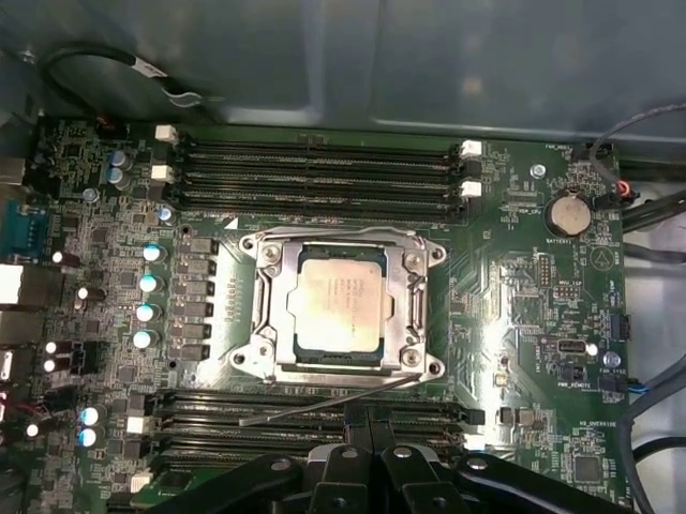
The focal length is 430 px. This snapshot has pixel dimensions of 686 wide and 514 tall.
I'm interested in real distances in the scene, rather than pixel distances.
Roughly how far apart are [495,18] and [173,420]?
0.208 meters

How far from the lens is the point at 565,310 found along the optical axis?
21.0cm

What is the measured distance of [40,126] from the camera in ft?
0.716

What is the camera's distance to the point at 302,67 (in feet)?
0.573

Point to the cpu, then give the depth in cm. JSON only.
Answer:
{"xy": [339, 307], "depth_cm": 20.0}

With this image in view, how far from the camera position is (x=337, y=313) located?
20.0 centimetres

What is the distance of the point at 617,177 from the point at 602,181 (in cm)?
1.9

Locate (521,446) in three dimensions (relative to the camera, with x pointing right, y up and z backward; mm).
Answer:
(86, -88, -201)

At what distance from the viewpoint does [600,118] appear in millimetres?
200

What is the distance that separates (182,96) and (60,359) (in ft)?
0.440

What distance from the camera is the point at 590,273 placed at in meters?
0.213

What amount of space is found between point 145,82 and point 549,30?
16.5 cm

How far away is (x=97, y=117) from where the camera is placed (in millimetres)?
201

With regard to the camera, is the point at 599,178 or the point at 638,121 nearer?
the point at 638,121

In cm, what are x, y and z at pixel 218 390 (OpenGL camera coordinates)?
(-5.8, -6.1, -20.1)

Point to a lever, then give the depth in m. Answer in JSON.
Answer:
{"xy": [337, 402], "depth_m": 0.200}

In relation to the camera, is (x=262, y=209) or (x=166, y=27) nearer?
(x=166, y=27)

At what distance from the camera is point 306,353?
20.2 cm

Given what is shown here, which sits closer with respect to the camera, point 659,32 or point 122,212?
point 659,32
